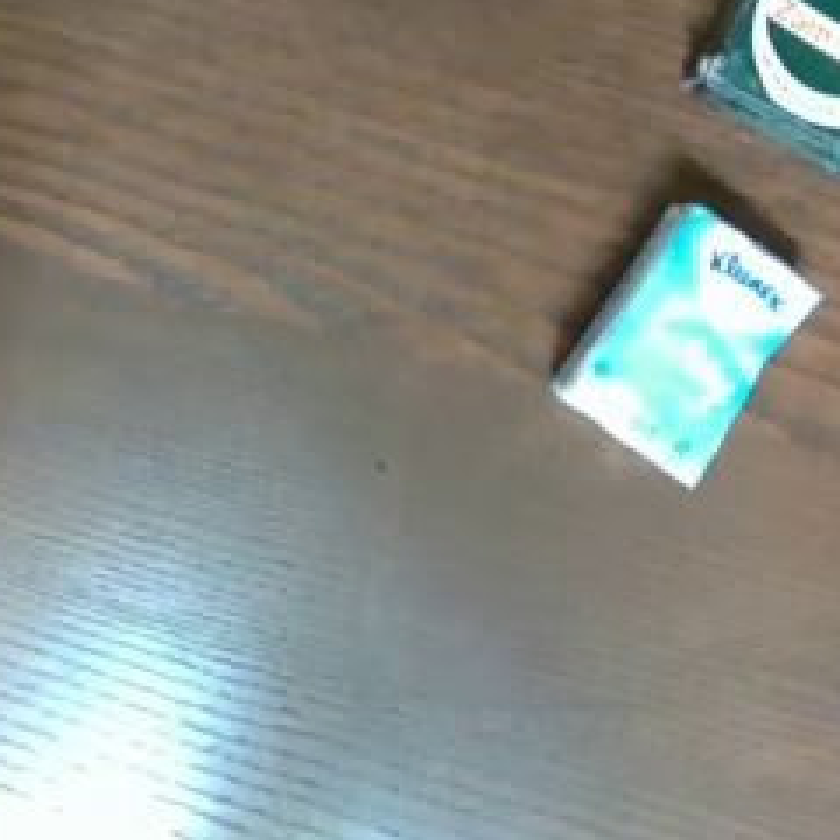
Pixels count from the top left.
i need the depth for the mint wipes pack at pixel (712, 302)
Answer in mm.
348mm.
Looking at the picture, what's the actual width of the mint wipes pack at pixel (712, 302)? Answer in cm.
4.9cm.
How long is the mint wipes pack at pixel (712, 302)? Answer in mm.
73mm.
